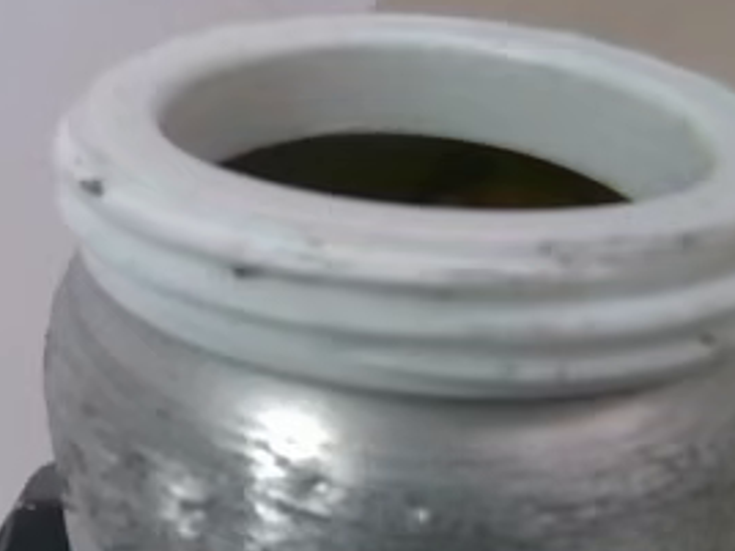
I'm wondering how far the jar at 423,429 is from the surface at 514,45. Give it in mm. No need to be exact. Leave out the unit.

28

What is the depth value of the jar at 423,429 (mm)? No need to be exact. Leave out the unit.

53

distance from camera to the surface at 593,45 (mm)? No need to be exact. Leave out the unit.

70

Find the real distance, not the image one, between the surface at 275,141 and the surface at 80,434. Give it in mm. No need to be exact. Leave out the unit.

23

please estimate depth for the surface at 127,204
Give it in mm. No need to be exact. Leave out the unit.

54

